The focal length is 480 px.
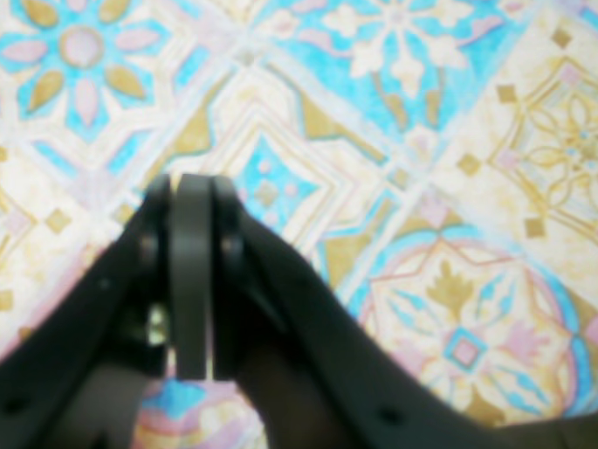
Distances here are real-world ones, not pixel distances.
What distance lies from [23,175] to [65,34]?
0.182 ft

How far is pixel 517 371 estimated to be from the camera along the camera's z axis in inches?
7.29

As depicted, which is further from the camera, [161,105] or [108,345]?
[161,105]

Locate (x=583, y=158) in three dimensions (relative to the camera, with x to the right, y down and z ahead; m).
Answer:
(0.106, -0.025, 0.210)

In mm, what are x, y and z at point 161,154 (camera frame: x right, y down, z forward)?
(-50, -25, 166)

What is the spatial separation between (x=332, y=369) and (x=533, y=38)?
195mm

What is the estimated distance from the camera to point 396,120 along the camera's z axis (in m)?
0.19

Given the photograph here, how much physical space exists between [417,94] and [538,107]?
1.89 inches

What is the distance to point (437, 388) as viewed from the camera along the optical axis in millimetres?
176

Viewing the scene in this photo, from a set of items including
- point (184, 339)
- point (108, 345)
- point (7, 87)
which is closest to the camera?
point (108, 345)

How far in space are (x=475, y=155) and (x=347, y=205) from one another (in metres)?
0.05

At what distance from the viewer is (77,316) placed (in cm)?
6.9

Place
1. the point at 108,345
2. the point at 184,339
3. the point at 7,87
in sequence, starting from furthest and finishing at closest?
1. the point at 7,87
2. the point at 184,339
3. the point at 108,345

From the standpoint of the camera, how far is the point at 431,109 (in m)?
0.20

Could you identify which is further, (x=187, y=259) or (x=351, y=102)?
(x=351, y=102)

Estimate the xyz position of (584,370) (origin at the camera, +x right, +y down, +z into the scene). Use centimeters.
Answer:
(9.8, 5.2, 19.2)

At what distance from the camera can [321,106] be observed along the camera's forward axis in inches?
7.32

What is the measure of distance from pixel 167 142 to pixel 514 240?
0.433 ft

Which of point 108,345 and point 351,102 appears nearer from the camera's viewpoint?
point 108,345

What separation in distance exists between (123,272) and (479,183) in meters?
0.15

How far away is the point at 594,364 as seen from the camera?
0.636 feet

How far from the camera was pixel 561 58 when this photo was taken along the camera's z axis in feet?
0.71

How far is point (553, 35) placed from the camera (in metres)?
0.22
